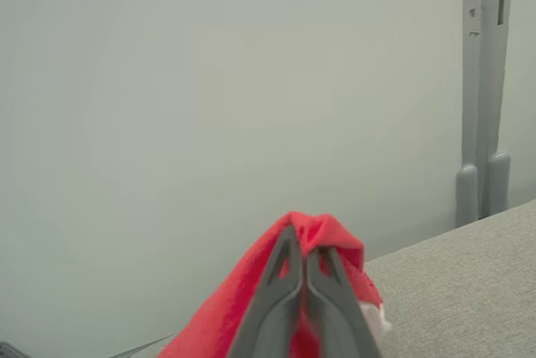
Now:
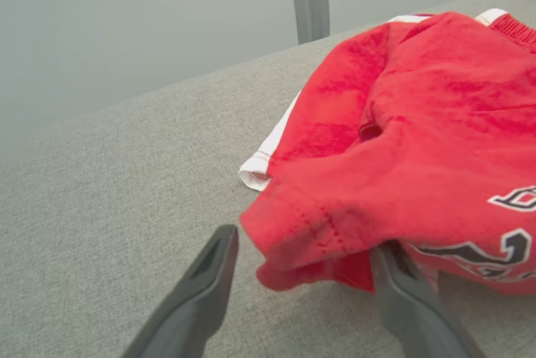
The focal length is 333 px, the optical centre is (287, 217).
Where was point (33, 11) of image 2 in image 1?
[218, 170]
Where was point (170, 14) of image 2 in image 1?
[342, 162]
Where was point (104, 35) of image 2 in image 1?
[277, 185]
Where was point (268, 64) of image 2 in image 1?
[514, 288]
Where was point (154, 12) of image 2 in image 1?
[327, 162]
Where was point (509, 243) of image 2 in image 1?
out of view
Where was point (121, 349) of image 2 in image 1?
out of view
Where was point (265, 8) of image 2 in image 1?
[440, 147]
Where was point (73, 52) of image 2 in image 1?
[247, 201]
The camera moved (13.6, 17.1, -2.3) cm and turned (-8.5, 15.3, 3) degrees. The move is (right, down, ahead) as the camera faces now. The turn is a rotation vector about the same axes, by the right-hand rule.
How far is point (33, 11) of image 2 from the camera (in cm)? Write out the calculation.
Same point in image 1: (218, 170)
Lens distortion: too large to triangulate
Depth by eye ~ 47.9 cm
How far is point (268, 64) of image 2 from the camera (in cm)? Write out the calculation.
Same point in image 1: (514, 288)
Lens distortion: small
With the camera's turn undone = (514, 288) rotated by (8.5, -15.3, -3) degrees = (401, 224)
Disparity in y = 224 - 64 = 160 px
Pixels from centre = 224 - 217 = 7 px
Depth = (focal length * move down - pixels from centre * move ahead) / disparity = (333 * 17.1 - 7 * (-2.3)) / 160 = (5694.3 - (-16.1)) / 160 = 5710.4 / 160 = 35.7 cm
